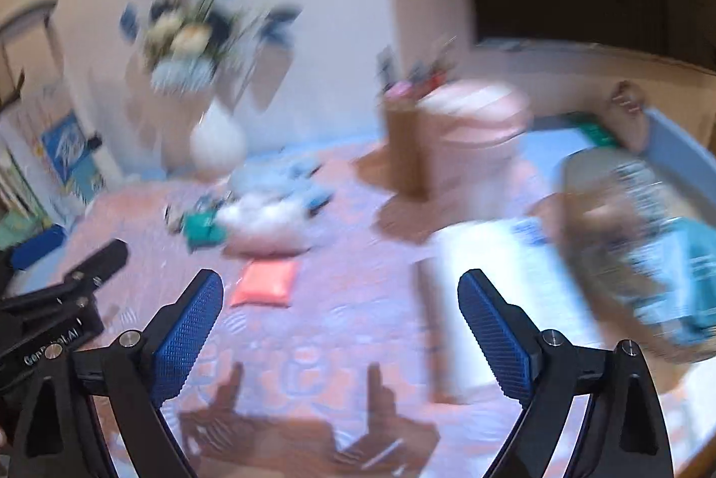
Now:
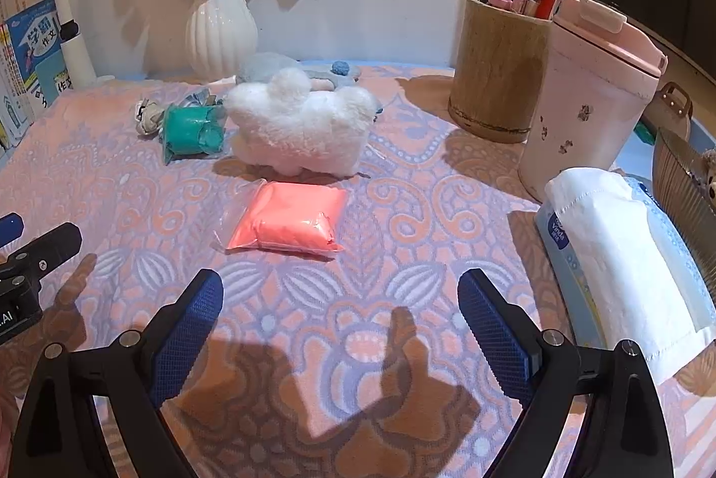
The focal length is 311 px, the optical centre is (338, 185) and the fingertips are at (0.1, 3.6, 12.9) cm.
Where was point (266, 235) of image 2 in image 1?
[250, 295]
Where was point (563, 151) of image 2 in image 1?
[449, 211]
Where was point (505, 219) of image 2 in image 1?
[408, 268]
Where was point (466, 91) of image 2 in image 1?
[392, 166]
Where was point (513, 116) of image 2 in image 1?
[423, 183]
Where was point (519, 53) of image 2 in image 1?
[415, 136]
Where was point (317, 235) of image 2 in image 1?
[276, 293]
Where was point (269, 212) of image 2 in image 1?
[250, 282]
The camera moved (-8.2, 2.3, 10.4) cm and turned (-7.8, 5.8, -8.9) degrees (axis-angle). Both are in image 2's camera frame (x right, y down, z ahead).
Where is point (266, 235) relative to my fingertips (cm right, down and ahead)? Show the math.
Same point in image 1: (250, 295)
Lens distortion: too large to triangulate
Depth: about 16.3 cm
Right of the camera = (x - centre x) * depth / focal length = (266 - 338) * 16.3 / 311 = -3.8 cm
Down from the camera = (y - centre y) * depth / focal length = (235 - 185) * 16.3 / 311 = 2.6 cm
Offset = (right, down, depth) - fingertips = (-3.8, 2.6, 16.3) - (0.1, 3.6, 12.9) = (-3.9, -1.0, 3.4) cm
Would the fingertips close on that exact spot? no
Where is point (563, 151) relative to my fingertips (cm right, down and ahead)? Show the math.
Same point in image 1: (449, 211)
Lens distortion: too large to triangulate
Depth: about 16.9 cm
Right of the camera: about 15.3 cm
Down from the camera: about -2.3 cm
Offset = (right, down, depth) - fingertips = (15.3, -2.3, 16.9) - (0.1, 3.6, 12.9) = (15.2, -5.9, 4.0) cm
Would the fingertips close on that exact spot? no
